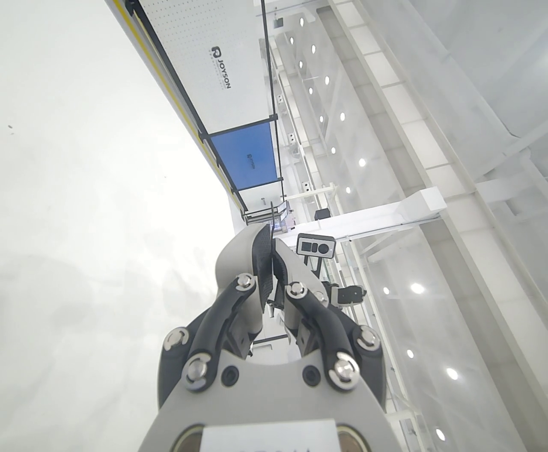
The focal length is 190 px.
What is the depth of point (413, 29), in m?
2.872
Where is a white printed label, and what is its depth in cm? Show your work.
Pixel: (305, 435)
Edges: (202, 435), (337, 435)
Size in the image = 337 - 202 = 135 px
Actual size ≈ 3.3 cm
Depth = focal length × actual size / size in the image = 190 × 3.3 / 135 = 4.6 cm
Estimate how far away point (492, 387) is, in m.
2.537
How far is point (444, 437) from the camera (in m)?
3.329
